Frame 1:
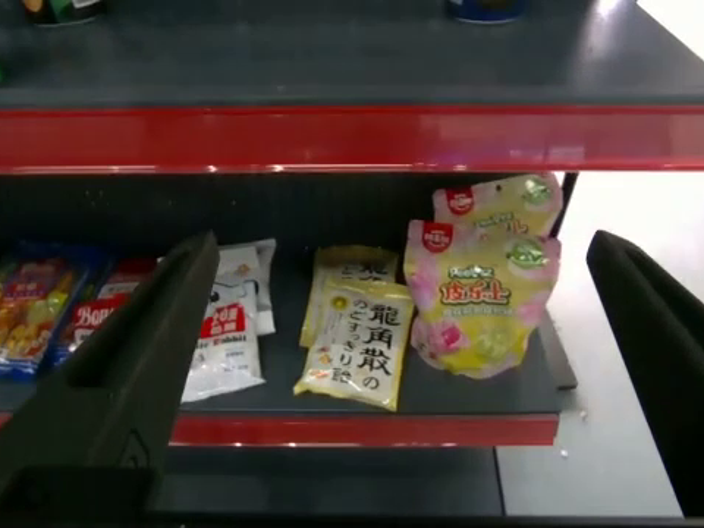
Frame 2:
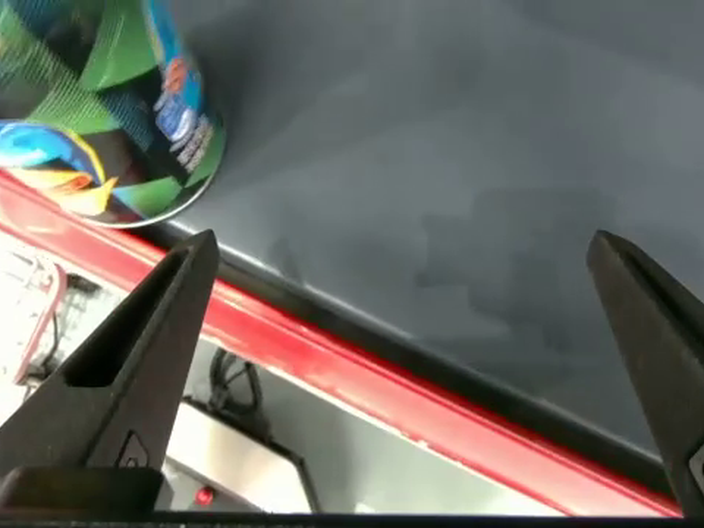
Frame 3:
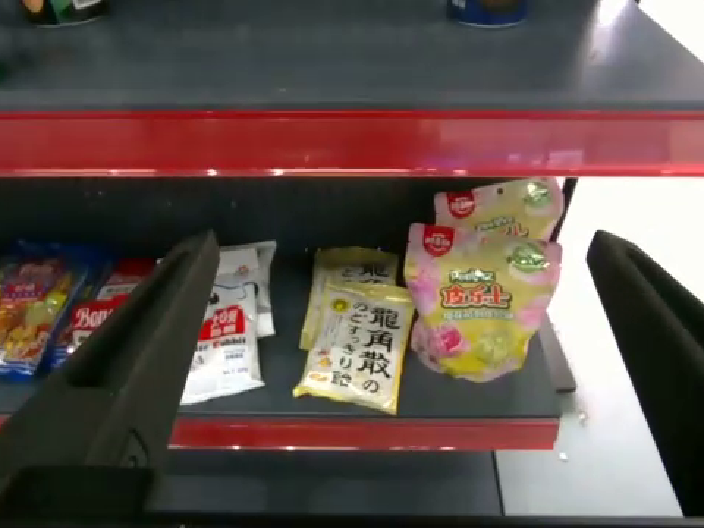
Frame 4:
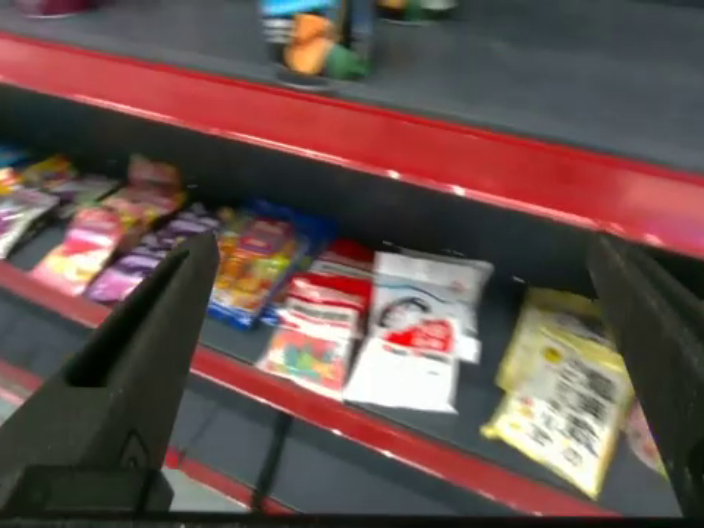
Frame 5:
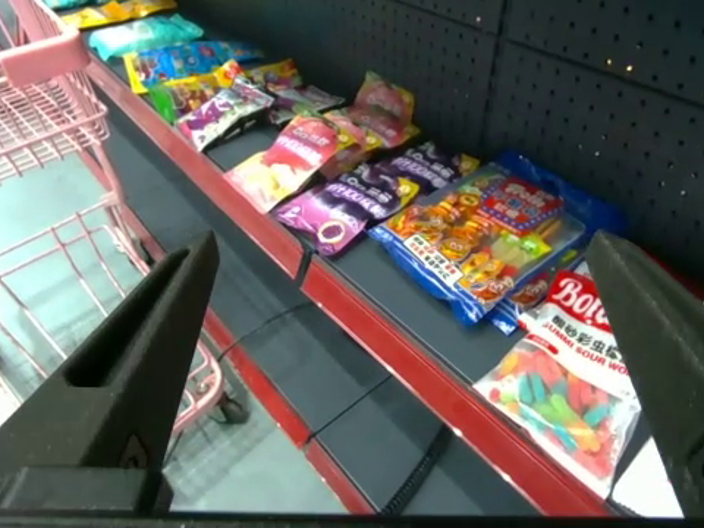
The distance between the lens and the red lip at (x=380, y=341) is 0.49 meters.
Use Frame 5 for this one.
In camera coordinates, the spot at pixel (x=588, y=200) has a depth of 0.55 meters.
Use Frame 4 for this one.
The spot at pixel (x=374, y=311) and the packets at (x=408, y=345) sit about 0.07 meters from each other.
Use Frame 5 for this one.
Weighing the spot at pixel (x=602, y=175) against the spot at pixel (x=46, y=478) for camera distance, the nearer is the spot at pixel (x=46, y=478).
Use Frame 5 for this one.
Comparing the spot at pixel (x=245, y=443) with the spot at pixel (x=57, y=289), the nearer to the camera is the spot at pixel (x=245, y=443).
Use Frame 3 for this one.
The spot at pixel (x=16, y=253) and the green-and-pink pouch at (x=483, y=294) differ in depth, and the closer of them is the green-and-pink pouch at (x=483, y=294).
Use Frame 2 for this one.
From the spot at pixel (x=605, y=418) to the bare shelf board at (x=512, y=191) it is 0.08 meters.
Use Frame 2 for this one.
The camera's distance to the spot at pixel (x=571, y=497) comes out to 0.17 meters.
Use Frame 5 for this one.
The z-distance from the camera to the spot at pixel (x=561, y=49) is 0.52 meters.
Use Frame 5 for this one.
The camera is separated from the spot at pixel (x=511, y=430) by 0.40 meters.
